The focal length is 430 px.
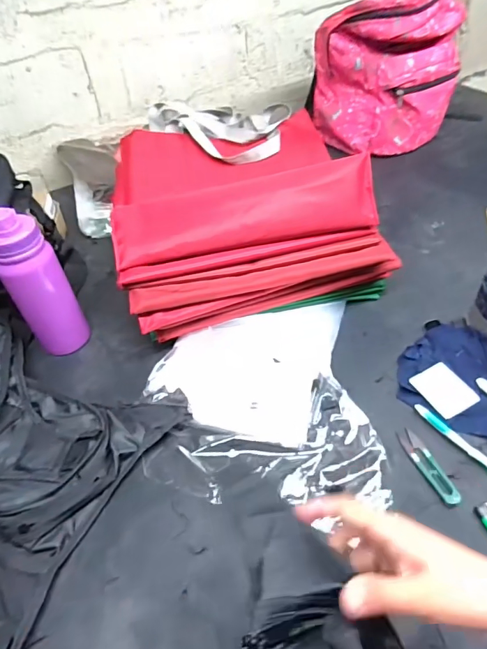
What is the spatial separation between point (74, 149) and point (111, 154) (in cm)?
8.7

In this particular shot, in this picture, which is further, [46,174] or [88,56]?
[46,174]

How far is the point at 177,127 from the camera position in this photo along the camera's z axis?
832mm

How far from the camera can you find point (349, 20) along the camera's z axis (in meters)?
0.89

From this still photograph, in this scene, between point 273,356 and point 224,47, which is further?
point 224,47

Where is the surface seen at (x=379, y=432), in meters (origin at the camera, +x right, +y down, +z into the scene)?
(0.173, 0.137, 0.552)

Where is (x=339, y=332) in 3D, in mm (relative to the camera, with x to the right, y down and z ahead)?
(146, 12, 664)

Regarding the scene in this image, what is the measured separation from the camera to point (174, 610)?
0.43 meters

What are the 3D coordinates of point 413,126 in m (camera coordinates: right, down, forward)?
(0.393, -0.457, 1.005)

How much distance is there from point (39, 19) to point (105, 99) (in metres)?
0.19

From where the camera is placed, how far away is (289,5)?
111.5 cm

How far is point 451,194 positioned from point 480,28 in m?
0.76

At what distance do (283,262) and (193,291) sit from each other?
0.459 ft

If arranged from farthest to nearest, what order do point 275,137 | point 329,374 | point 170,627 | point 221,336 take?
point 275,137 → point 221,336 → point 329,374 → point 170,627

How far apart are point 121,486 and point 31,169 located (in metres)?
0.87

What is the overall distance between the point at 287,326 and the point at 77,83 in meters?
0.79

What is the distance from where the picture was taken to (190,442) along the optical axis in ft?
1.83

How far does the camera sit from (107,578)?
1.485 ft

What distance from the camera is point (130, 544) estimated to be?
0.48 meters

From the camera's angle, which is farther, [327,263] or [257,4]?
[257,4]

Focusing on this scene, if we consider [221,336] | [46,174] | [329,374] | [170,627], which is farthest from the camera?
[46,174]

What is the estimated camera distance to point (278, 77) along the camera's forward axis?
1.21 metres

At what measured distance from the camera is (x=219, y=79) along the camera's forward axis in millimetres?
1150
